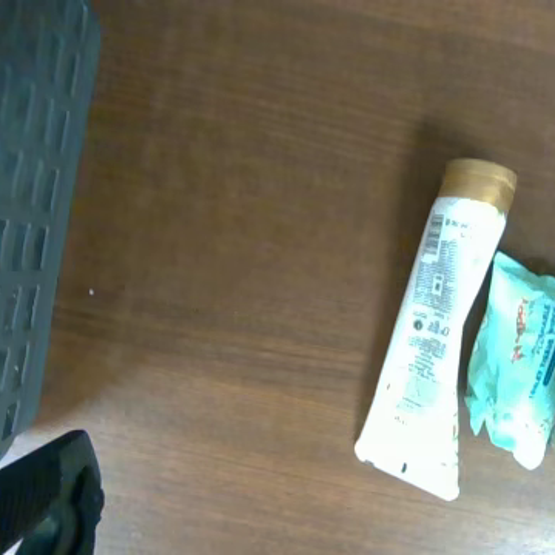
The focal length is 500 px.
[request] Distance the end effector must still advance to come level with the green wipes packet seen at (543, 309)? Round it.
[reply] 21cm.
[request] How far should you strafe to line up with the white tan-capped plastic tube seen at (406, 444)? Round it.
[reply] 4cm to the right.
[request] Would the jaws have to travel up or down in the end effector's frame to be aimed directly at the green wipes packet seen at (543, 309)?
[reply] Down.
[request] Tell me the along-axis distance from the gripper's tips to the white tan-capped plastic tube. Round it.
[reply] 17cm.
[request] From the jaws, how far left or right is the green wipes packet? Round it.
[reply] 13cm to the right.
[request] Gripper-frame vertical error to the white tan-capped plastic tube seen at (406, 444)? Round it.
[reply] 17cm down.
